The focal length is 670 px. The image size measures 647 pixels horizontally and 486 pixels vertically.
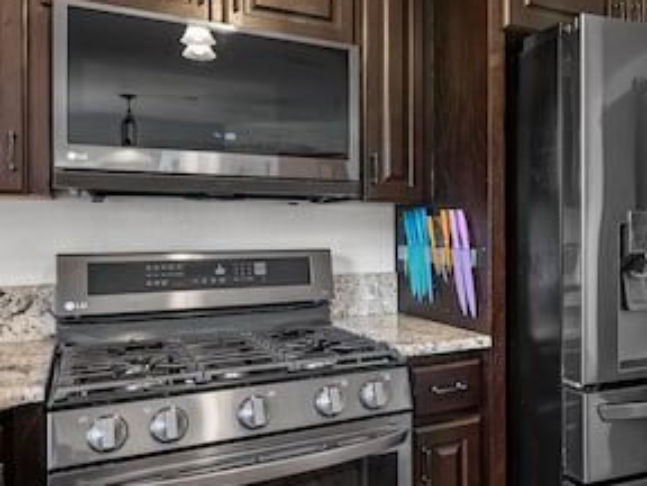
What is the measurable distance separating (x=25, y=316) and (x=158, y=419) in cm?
79

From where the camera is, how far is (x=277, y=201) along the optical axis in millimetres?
2328

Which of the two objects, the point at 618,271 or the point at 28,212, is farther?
the point at 28,212

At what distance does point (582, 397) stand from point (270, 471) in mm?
790

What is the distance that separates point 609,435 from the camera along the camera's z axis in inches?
65.6

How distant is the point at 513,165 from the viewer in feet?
6.30

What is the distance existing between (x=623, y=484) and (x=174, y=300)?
4.45 feet

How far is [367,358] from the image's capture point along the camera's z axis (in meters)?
1.71

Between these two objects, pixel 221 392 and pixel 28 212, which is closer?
pixel 221 392

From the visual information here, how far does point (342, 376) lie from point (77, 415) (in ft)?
1.83

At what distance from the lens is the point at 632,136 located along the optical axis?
1.67 meters

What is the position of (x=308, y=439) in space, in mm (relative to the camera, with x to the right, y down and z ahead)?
(-21, 457, 1629)

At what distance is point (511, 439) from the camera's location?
6.34ft

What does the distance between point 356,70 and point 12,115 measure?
35.4 inches

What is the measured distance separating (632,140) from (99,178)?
54.6 inches

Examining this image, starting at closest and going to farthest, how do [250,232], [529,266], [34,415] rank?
[34,415] < [529,266] < [250,232]

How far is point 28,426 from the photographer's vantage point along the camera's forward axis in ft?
5.00

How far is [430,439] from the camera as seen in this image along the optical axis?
6.04 feet

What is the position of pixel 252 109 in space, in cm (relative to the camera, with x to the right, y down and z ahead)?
(-19, -38, 198)

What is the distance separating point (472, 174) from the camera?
196 cm

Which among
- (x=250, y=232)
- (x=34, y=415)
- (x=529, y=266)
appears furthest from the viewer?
(x=250, y=232)

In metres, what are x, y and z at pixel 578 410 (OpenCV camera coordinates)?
(0.67, 0.44, 1.68)
